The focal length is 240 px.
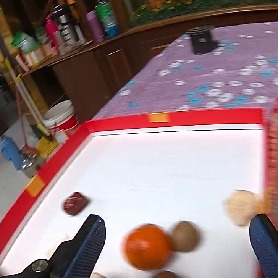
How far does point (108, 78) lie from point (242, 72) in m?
1.290

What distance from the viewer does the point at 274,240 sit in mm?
75

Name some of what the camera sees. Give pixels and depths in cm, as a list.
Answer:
- dark red date [75, 203]: 23.0 cm
- black cup [202, 39]: 51.8 cm

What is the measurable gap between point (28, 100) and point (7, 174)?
2.620ft

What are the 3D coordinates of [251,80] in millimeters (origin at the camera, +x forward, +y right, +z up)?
(355, 185, 102)

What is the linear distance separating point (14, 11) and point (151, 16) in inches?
51.74

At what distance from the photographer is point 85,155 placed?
0.333 meters

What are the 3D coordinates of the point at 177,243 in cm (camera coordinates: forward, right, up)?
(15.6, 2.6, -7.5)

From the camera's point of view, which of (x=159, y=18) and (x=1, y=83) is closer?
(x=159, y=18)

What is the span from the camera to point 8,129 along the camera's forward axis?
338.5cm

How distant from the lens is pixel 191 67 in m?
0.484

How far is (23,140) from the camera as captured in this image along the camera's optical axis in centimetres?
263.9

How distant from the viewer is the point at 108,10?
4.531ft

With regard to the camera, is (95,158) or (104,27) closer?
(95,158)

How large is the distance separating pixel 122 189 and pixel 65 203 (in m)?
0.063

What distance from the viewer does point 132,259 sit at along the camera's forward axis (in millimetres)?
149

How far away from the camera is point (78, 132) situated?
1.156ft

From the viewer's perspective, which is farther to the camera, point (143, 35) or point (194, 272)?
point (143, 35)
